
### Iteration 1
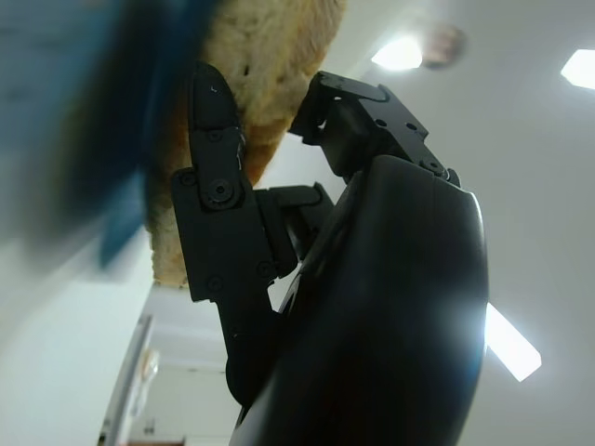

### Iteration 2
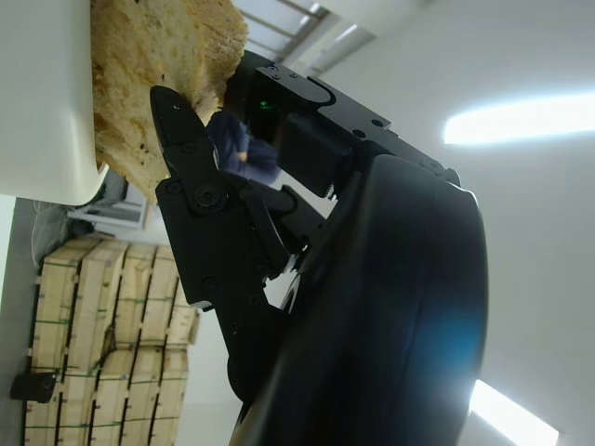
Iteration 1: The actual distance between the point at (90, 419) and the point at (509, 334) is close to 228.3cm.
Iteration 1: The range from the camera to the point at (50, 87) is 8.0cm.
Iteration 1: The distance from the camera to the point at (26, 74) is 7.0cm.
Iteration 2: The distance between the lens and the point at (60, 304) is 273.4cm.
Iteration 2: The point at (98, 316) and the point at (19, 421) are 116.9cm apart.
